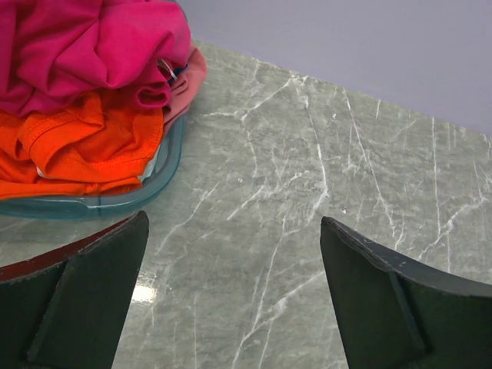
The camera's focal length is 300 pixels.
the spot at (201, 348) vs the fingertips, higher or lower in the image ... lower
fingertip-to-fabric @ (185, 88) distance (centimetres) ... 25.5
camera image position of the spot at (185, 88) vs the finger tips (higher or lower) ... higher
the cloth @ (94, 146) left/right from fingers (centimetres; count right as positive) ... -14.6
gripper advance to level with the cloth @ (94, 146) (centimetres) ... 13.8
